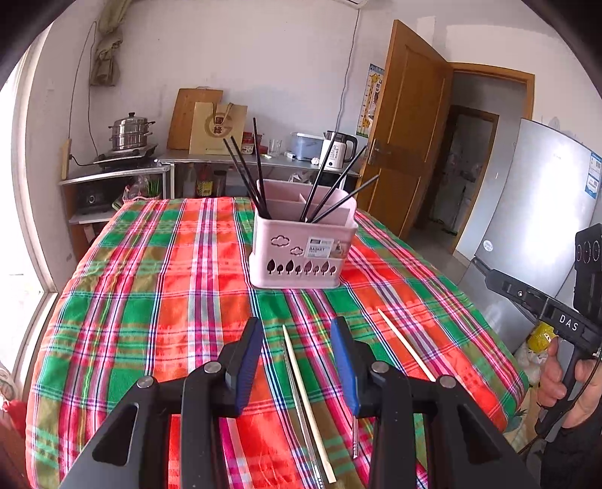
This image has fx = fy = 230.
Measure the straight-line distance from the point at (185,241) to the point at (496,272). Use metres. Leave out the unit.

0.476

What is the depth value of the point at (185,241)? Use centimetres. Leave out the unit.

40.8

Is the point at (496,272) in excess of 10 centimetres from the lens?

Yes

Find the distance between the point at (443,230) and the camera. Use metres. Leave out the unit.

3.407

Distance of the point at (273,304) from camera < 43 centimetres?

Yes

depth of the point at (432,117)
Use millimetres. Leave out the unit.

1326

